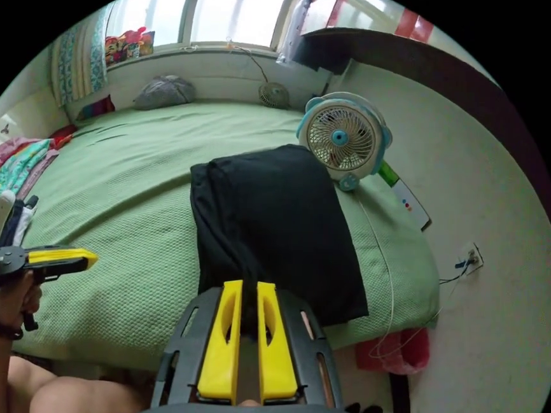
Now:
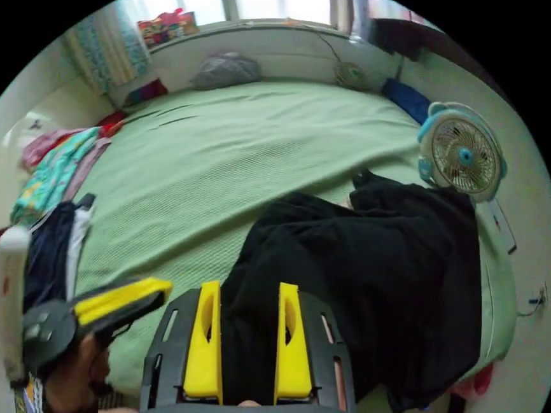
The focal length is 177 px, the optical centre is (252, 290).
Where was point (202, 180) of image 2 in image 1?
[109, 184]
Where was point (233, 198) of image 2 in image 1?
[123, 194]
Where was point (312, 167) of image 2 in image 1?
[187, 168]
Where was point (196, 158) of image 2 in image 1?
[111, 169]
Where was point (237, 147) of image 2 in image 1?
[140, 159]
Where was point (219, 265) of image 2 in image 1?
[103, 238]
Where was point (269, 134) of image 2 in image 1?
[168, 148]
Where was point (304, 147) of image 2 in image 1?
[189, 155]
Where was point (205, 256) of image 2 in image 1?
[96, 233]
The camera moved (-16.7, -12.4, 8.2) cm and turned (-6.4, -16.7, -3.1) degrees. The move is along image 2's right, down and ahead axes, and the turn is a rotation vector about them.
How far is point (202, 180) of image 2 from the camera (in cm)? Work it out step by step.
In image 1: (109, 184)
Lens distortion: too large to triangulate
Estimated depth: about 33.0 cm
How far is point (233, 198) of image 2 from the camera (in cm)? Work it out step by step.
In image 1: (123, 194)
Lens distortion: too large to triangulate
Estimated depth: about 30.3 cm
